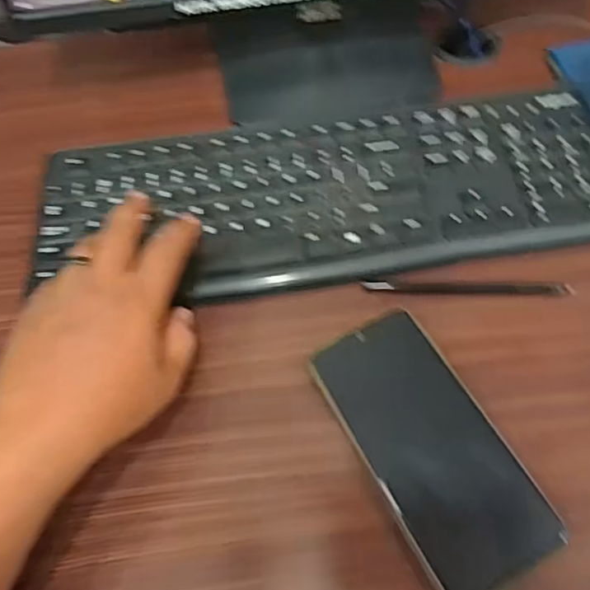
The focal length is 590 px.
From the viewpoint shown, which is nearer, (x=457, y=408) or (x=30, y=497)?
(x=30, y=497)

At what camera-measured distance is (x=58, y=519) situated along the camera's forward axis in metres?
0.35

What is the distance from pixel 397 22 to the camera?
0.53 meters

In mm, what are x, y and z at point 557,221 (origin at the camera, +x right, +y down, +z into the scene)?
(187, -53, 409)

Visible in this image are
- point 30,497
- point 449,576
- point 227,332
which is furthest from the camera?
point 227,332

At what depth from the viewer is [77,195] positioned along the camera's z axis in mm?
449

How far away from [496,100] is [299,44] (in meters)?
0.18

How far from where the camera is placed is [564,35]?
0.52m

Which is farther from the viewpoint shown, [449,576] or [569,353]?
[569,353]

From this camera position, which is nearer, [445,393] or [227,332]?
[445,393]

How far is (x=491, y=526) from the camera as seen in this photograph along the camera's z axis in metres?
0.32

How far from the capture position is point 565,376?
0.37 meters

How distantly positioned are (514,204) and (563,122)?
92mm

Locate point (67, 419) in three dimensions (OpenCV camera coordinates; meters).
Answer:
(-0.110, 0.060, 0.295)

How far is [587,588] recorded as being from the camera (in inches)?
12.15

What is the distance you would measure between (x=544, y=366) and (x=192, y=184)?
11.02 inches

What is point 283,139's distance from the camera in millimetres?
459

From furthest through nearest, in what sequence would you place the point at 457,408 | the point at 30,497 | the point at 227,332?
the point at 227,332, the point at 457,408, the point at 30,497

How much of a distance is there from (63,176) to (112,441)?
0.774 feet

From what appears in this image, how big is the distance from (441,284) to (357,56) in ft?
0.76

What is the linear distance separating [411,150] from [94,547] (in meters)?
0.34

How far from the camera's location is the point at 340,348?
0.38m

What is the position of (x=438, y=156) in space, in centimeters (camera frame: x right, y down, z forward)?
(11.1, -10.7, 44.0)
